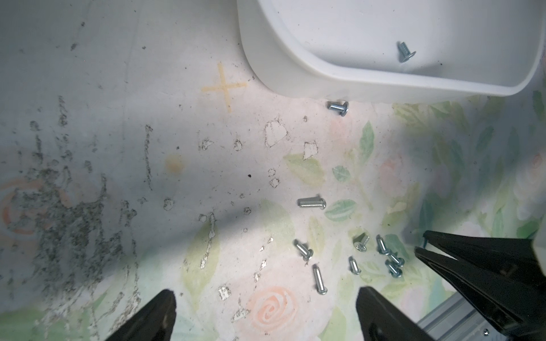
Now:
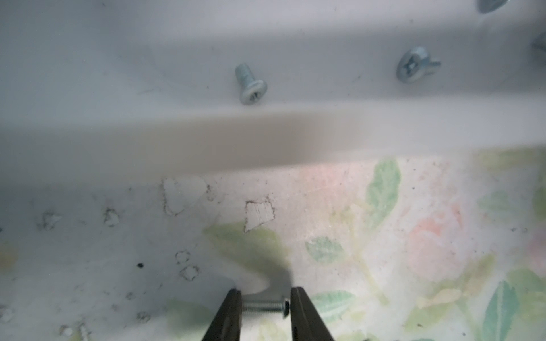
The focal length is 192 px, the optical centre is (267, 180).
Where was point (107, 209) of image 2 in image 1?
[236, 140]
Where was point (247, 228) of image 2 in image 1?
[304, 158]
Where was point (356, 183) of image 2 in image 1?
[355, 137]
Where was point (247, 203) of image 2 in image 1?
[305, 143]
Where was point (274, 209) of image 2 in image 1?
[317, 147]
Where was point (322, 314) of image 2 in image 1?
[340, 215]
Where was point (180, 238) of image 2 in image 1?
[271, 160]
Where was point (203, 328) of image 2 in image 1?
[279, 220]
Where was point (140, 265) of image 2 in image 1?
[249, 176]
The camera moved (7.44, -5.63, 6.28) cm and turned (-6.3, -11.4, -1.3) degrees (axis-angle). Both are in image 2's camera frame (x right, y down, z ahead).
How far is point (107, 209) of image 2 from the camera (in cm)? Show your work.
Same point in image 1: (236, 140)
Lens distortion: small
Corrected for the turn = (236, 140) rotated by (6.3, 11.4, 1.3) degrees = (275, 118)
Disparity in x = 275 − 107 = 168 px
Pixels from centre = 275 − 267 = 8 px
Depth = (focal length × move right − pixels from centre × move ahead) ÷ disparity = (192 × 7.44 − 8 × 6.28) ÷ 168 = (1428.48 − 50.24) ÷ 168 = 1378.24 ÷ 168 = 8.2 cm
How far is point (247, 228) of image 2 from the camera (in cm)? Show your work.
Same point in image 1: (304, 158)
Lens distortion: small
Corrected for the turn = (304, 158) rotated by (6.3, 11.4, 1.3) degrees = (348, 135)
Disparity in x = 348 − 247 = 101 px
Pixels from centre = 348 − 267 = 81 px
Depth = (focal length × move right − pixels from centre × move ahead) ÷ disparity = (192 × 7.44 − 81 × 6.28) ÷ 101 = (1428.48 − 508.68) ÷ 101 = 919.8 ÷ 101 = 9.1 cm
